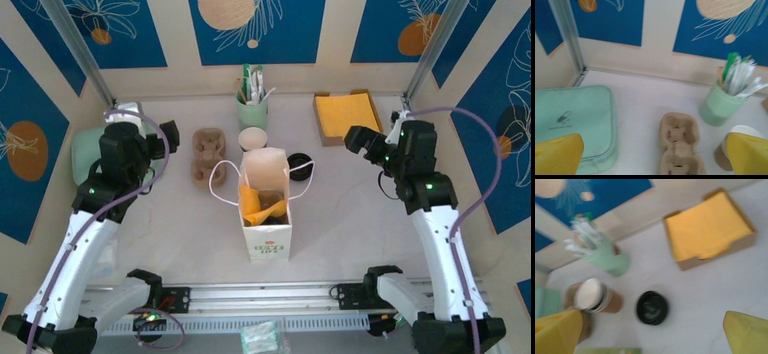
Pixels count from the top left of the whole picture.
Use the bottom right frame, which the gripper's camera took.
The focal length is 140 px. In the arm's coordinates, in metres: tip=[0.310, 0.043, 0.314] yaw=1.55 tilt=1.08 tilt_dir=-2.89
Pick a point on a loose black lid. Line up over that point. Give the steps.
Loose black lid: at (652, 307)
Going straight down, the gripper lands at: (712, 343)
Gap right in the image ≈ -0.136 m
Gap up in the image ≈ 0.091 m
Image right, in the arm's axes = (cos(yaw), sin(yaw)) = (cos(1.55), sin(1.55)) = (0.021, 1.000)
Image up, in the arm's axes = (-sin(yaw), cos(yaw)) = (-1.000, 0.021)
Move = gap right × image right + gap up × image up = -0.136 × (0.021, 1.000) + 0.091 × (-1.000, 0.021) = (-0.094, -0.134) m
New position = tip + move = (0.310, 0.043) + (-0.094, -0.134) = (0.216, -0.091) m
Distance to move = √((-0.094)² + (-0.134)²) = 0.164 m
Lined up to begin with (within 0.02 m)? 0.164 ≥ 0.02, so no
